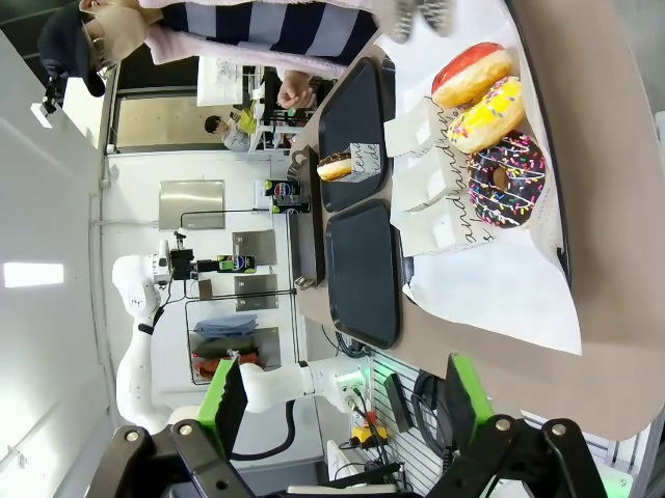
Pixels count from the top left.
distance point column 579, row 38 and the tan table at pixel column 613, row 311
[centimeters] About 24.6 cm.
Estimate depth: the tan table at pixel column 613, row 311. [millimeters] About 255 mm.
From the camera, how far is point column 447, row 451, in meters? About 0.704 m.
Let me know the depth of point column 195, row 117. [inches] About 138.5 in.
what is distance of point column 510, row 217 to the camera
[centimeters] About 30.9 cm.
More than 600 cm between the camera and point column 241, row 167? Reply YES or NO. NO.
